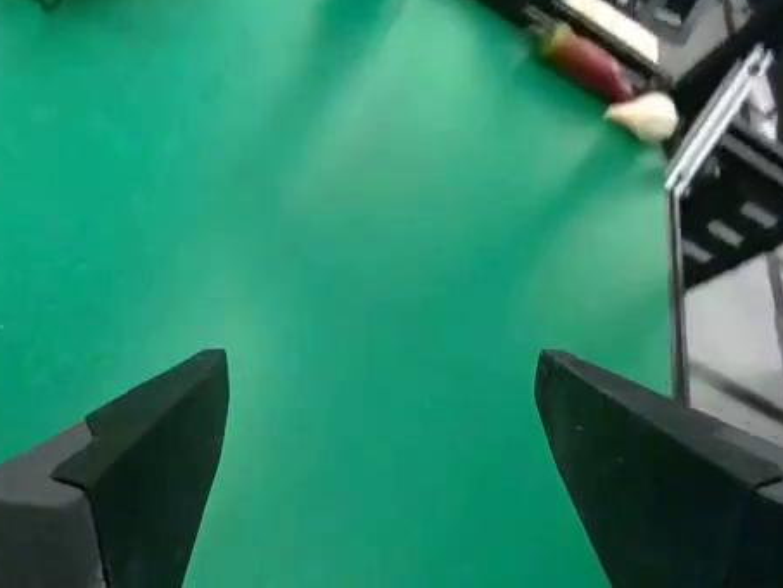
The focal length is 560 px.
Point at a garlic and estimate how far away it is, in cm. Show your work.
Pixel: (643, 115)
Edges: (624, 127), (674, 110)
Apparent size = √((674 − 624)² + (127 − 110)²) = 53 px
Actual size ≈ 5.0 cm
Distance = focal length × actual size ÷ apparent size = 560 × 5.0 ÷ 53 = 52.8 cm
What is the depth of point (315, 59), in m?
0.437
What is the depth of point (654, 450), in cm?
7.3
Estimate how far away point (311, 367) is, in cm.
31.5
